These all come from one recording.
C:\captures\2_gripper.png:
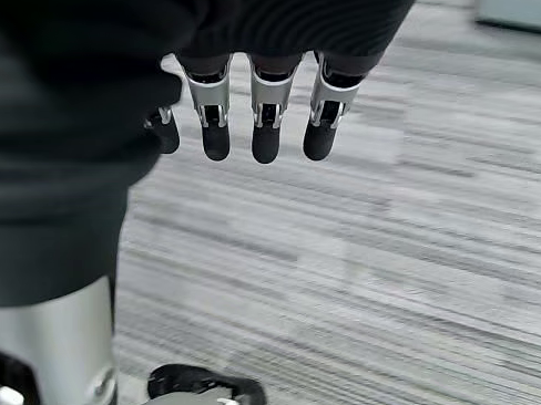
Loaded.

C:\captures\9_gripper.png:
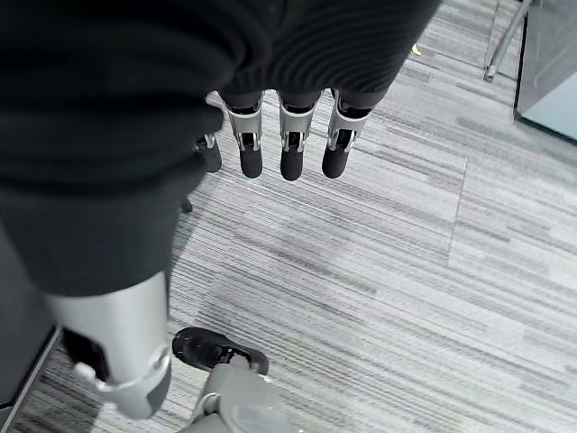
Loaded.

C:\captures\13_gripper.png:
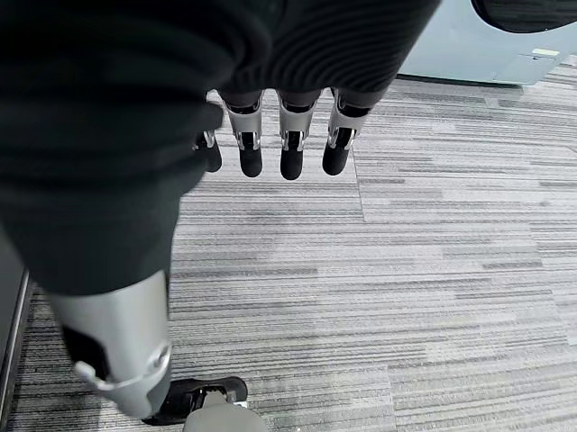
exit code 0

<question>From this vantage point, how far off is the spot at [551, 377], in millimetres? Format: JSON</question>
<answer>{"result_mm": 583}</answer>
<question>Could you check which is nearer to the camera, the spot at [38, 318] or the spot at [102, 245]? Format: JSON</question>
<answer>{"result": "spot at [102, 245]"}</answer>
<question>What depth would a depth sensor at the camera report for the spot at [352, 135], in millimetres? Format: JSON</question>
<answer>{"result_mm": 146}</answer>
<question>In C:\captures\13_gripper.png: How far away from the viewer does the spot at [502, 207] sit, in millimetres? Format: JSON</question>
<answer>{"result_mm": 716}</answer>
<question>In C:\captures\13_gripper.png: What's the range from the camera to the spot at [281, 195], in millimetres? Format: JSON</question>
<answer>{"result_mm": 660}</answer>
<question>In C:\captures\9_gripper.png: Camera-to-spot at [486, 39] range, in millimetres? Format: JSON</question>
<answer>{"result_mm": 830}</answer>
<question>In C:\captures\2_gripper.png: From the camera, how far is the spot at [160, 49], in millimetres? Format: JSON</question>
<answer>{"result_mm": 63}</answer>
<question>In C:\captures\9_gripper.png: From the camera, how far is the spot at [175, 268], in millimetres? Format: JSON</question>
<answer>{"result_mm": 588}</answer>
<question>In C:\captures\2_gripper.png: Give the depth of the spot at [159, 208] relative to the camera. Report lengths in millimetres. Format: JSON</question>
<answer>{"result_mm": 637}</answer>
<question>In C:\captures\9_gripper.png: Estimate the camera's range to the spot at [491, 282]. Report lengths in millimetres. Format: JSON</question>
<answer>{"result_mm": 594}</answer>
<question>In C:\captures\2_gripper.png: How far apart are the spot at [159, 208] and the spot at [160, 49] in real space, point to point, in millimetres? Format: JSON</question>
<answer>{"result_mm": 605}</answer>
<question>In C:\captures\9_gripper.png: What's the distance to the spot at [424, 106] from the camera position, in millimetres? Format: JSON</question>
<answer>{"result_mm": 739}</answer>
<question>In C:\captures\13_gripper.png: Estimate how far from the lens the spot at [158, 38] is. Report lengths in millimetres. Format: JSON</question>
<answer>{"result_mm": 48}</answer>
